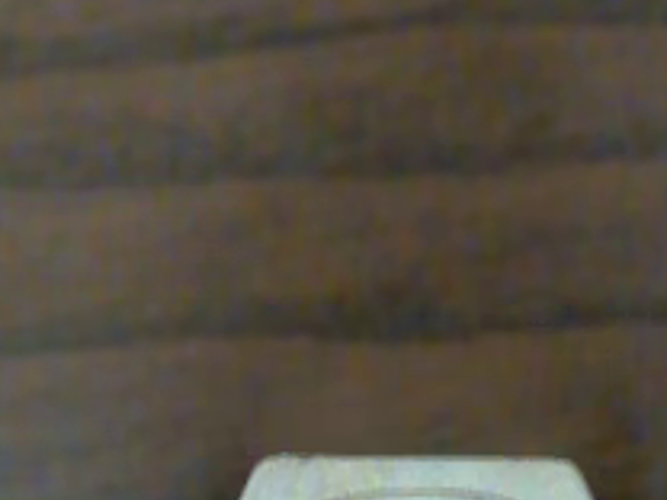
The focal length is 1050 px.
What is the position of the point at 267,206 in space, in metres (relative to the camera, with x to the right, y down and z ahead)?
(-0.005, -0.004, 0.091)

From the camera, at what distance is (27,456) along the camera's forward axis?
0.318 ft

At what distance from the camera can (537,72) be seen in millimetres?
88

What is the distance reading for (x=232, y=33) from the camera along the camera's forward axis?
0.089 meters

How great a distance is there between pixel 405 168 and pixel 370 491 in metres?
0.028

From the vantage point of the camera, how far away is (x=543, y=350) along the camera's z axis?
0.092 meters

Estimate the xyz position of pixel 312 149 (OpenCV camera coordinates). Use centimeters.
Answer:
(-0.2, -0.9, 9.0)

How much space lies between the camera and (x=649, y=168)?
88mm

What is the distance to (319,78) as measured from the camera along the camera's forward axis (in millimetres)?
89

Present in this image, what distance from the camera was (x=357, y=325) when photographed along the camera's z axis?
0.093 metres

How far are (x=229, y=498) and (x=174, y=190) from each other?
2.9 centimetres

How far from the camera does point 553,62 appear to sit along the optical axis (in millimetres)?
87

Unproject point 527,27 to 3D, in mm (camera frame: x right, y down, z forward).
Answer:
(16, -19, 87)

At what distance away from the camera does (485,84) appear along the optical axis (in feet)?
0.290

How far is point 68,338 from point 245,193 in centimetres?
2.1
